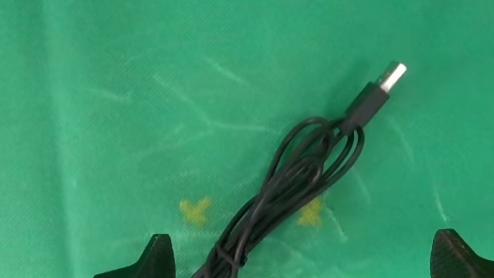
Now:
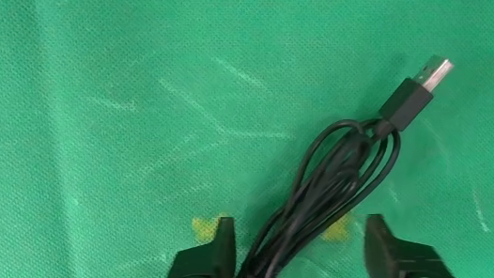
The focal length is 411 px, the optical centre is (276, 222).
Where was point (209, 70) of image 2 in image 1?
[198, 68]
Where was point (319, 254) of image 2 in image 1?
[294, 238]
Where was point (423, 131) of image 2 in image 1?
[388, 128]
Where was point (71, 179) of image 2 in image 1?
[70, 162]
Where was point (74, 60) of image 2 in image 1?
[76, 54]
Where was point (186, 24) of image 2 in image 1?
[178, 26]
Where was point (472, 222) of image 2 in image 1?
[433, 212]
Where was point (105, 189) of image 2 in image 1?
[101, 172]
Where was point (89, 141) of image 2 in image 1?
[88, 128]
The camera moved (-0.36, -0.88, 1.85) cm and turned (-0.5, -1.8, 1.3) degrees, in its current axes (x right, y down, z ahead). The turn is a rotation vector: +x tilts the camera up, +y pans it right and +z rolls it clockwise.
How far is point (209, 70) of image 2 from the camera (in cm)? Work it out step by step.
Same point in image 1: (198, 68)
Lens distortion: small
Without the rotation = (198, 68) rotated by (0.5, 1.8, -1.3) degrees = (208, 66)
Parallax in y = 66 - 70 = -4 px, too small to triangulate
Depth by eye ≈ 15.7 cm
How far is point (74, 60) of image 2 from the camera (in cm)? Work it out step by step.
Same point in image 1: (76, 54)
Lens distortion: small
Without the rotation = (76, 54) rotated by (0.5, 1.8, -1.3) degrees = (87, 57)
Parallax in x = 87 - 74 = 13 px
Pixels from centre = 87 - 276 = -189 px
Depth = (focal length · move right - pixels from centre · move ahead) / parallax = (411 · (-0.36) - (-189) · 1.85) / 13 = (-147.96 - (-349.65)) / 13 = 201.69 / 13 = 15.5 cm
